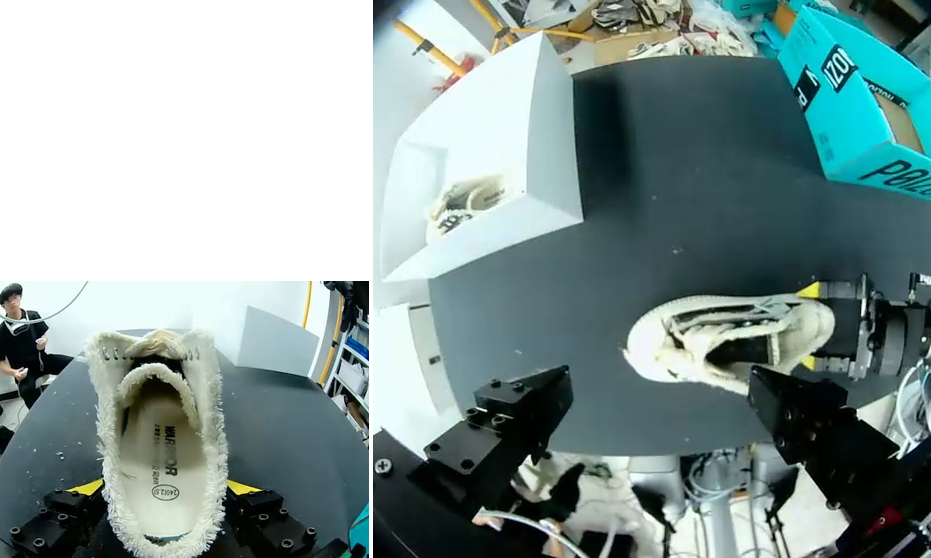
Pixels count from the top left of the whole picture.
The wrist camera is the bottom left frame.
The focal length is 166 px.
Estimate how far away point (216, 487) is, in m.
0.08
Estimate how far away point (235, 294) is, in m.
0.88
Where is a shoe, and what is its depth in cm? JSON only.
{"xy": [158, 418], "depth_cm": 13.6}
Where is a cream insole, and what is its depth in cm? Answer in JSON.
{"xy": [162, 453], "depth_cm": 12.0}
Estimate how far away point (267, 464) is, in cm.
14.2
